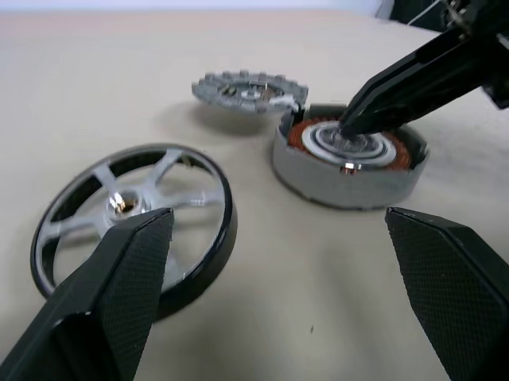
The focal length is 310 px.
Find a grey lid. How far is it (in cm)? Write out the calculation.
Pixel: (244, 91)
Endpoints: (191, 86), (306, 97)
Span in the image = √((306 - 191)² + (97 - 86)²) = 116 px
Real span ≈ 8.6 cm
Depth = focal length × real span / span in the image = 310 × 8.6 / 116 = 23.0 cm
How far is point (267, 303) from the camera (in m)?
0.12
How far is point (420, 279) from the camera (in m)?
0.08
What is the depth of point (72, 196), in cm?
13.7
